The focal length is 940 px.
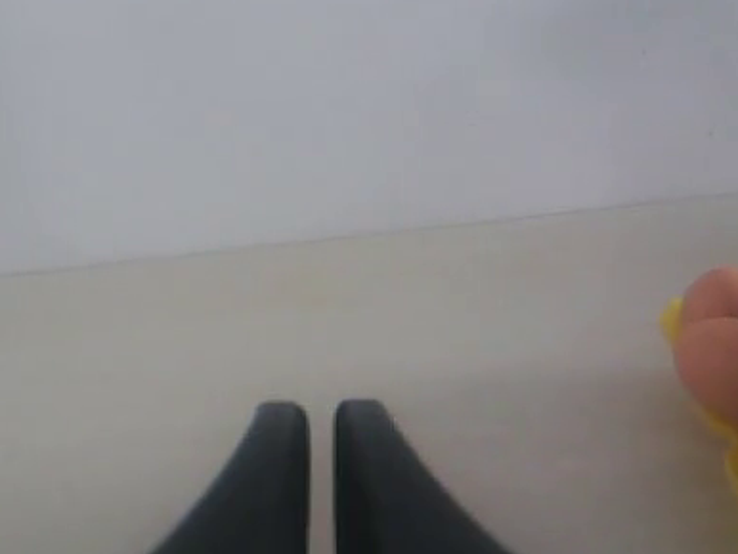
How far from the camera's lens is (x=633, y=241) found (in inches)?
24.76

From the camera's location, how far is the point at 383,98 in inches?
24.31

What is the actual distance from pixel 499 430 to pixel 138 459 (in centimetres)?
17.3

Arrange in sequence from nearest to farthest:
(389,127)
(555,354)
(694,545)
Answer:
(694,545) < (555,354) < (389,127)

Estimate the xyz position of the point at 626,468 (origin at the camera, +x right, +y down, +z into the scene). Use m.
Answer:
(0.111, 0.083, 0.420)

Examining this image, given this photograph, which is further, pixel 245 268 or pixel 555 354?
pixel 245 268

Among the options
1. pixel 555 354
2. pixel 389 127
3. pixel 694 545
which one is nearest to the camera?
pixel 694 545

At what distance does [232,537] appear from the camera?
0.082 meters

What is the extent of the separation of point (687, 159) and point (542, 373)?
0.258 m

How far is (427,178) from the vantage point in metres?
0.651

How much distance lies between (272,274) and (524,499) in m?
0.272

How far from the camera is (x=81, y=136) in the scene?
60.4 cm

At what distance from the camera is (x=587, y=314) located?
545mm

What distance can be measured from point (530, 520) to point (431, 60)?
0.323m

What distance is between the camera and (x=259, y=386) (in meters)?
0.501

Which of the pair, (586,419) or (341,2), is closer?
(586,419)

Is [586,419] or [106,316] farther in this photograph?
[106,316]

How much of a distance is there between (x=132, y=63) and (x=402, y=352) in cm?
25.1

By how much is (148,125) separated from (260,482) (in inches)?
21.35

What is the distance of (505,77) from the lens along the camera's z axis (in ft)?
2.039

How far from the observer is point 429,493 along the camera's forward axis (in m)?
0.092

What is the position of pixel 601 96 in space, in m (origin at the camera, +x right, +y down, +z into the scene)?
(0.155, -0.121, 0.637)

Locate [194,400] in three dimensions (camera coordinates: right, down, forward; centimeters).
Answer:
(-9.2, 6.5, 49.4)
